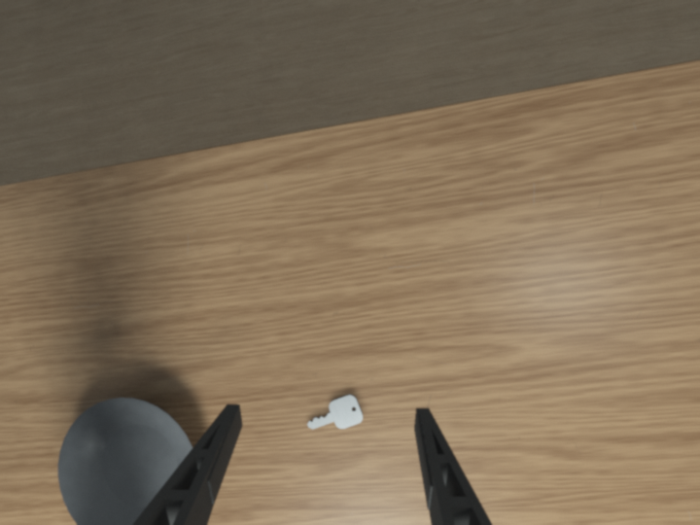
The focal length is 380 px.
Prompt: What distance is the plate near (x=118, y=460) from the camera at?
Options: 14.2 inches | 20.6 inches
Response: 14.2 inches

Prompt: Work out how far point (x=397, y=87) is from the camera's viewpoint.
Options: 61.3 inches | 30.4 inches | 43.2 inches
Response: 43.2 inches

Prompt: Work out how far the key near (x=340, y=413) is from the camera's viewpoint.
Options: 13.0 inches | 20.2 inches
Response: 13.0 inches

Prompt: What is the depth value of point (x=607, y=161)?
Options: 18.3 inches | 12.0 inches | 7.9 inches
Response: 12.0 inches

